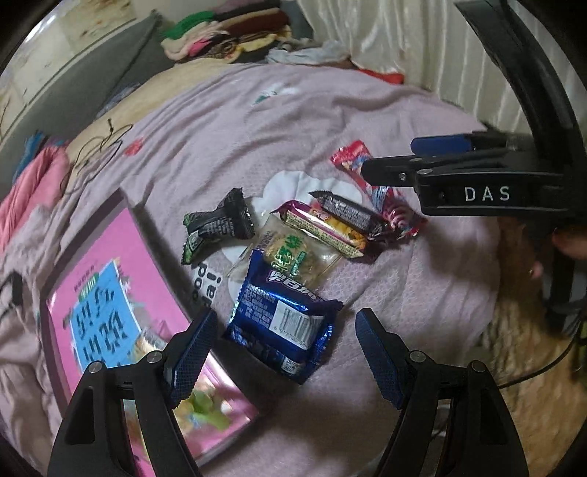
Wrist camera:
From this vantage point, how far off is the point at (447, 100), in cm?
Answer:
88.0 cm
Can you tell if the point at (334, 76) is closer to the camera than the point at (188, 83)? Write 1 for yes and 0 for no.
Answer:
1
From this vantage point, how far off is the point at (255, 238), in cm?
Answer:
18.2 cm
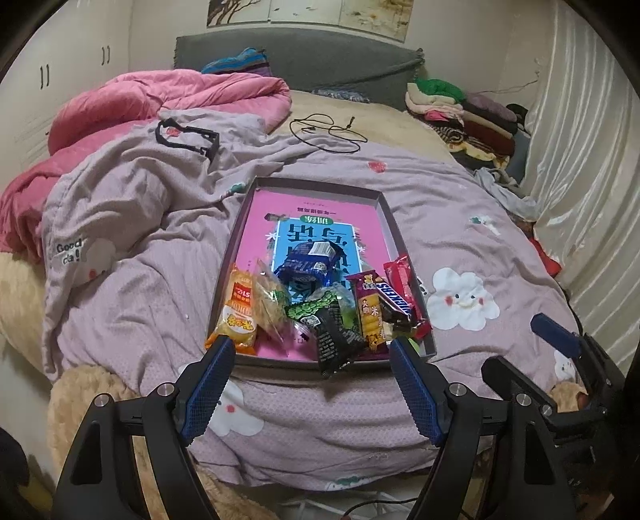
From this vantage point, how far off is the point at (349, 237), in cm?
Answer:
35.9 cm
Can you tell if the point at (252, 209) is closer to the camera than the point at (398, 421)? Write 1 for yes and 0 for no.
Answer:
0
From this vantage point, how far off is the point at (229, 238), in cm?
Answer:
28.3 cm
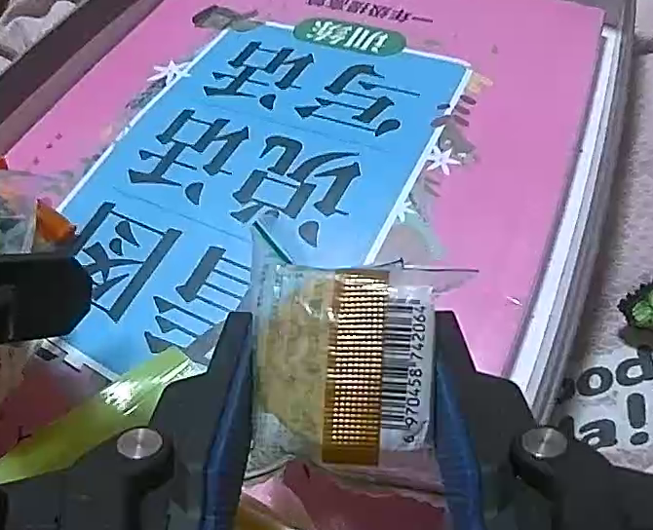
From this vantage point, how far off is the point at (43, 18), in cm?
Answer:
29.9 cm
Can you tell if the point at (446, 519) is closer to the camera than the point at (104, 360)? Write 1 for yes and 0 for no.
Answer:
1
From this vantage point, how far off is the point at (519, 81), in cm?
Answer:
21.3 cm
